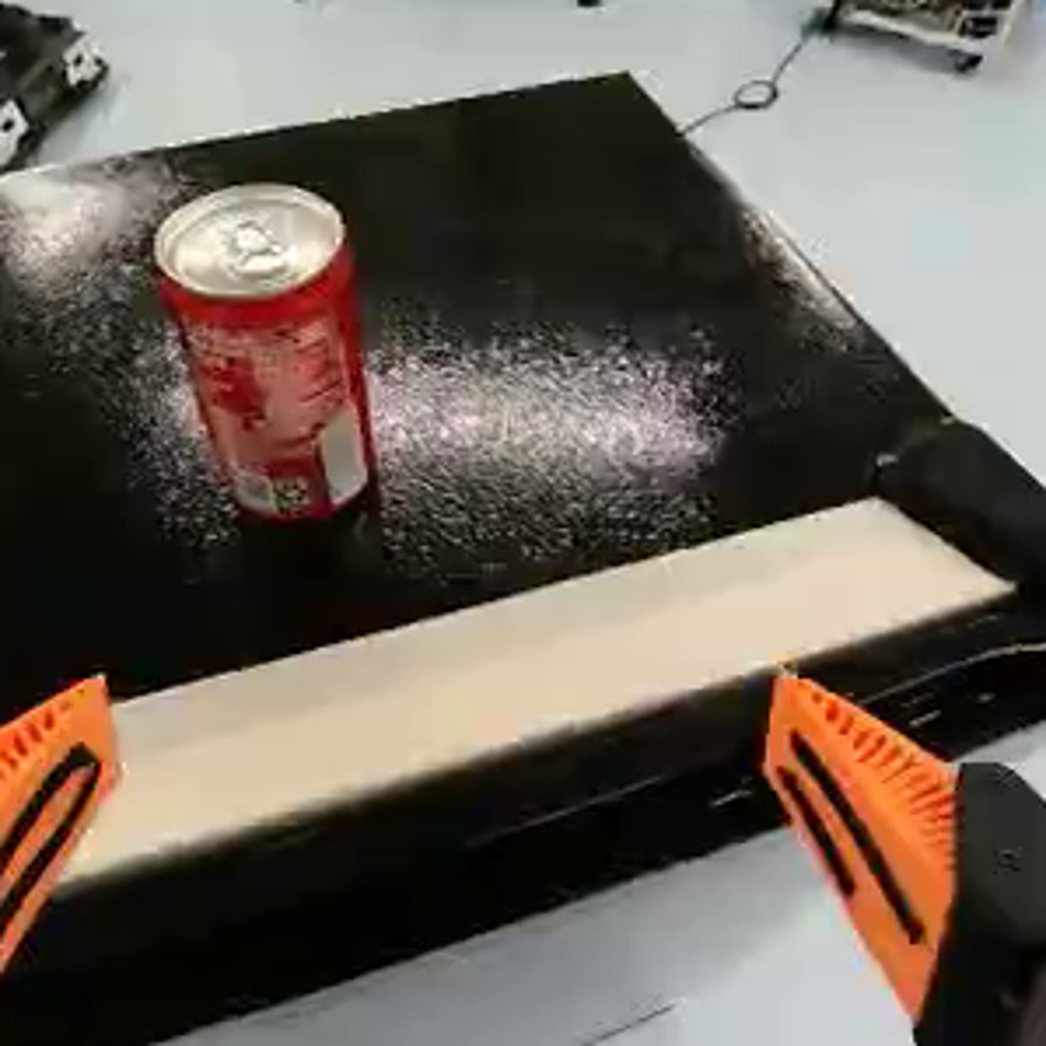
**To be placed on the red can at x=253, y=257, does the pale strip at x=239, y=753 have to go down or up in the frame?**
up

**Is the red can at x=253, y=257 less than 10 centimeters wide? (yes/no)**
yes

